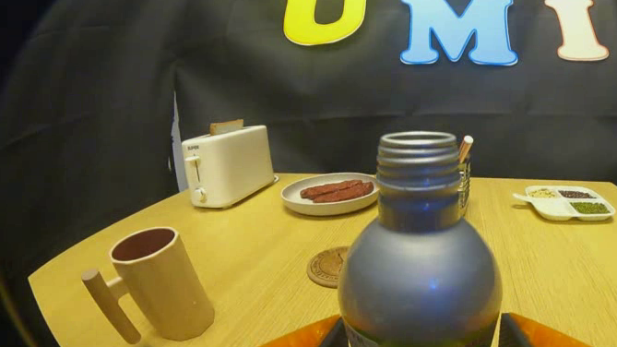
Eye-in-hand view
[request] Quick one: depth of the uncapped bottle seen at (421, 292)?
[reply] About 7.8 cm.
[request] Between the round coaster seen at (326, 267) and the uncapped bottle seen at (421, 292), how far is it?
[reply] Best guess: 25.1 cm.
[request] Estimate the extra distance from the camera to the spot at (480, 96) compared with the round coaster seen at (326, 267).
[reply] Close to 32.1 cm.
[request] Which of these two is further from the camera: the spot at (579, 285), the spot at (373, 194)?
[reply] It would be the spot at (373, 194).
[request] Can you see whether the spot at (475, 292) or the spot at (206, 239) is farther from the camera?
[reply] The spot at (206, 239) is the more distant one.
[request] Give me the direct distance from the spot at (528, 160) to the spot at (373, 194).
[reply] approx 43.6 cm
[request] How far from the camera would you say the spot at (528, 160) is?
[reply] I'd say 59.0 cm.
[request] Tell me the distance between the camera and the spot at (350, 192).
[reply] It's about 53.4 cm away.
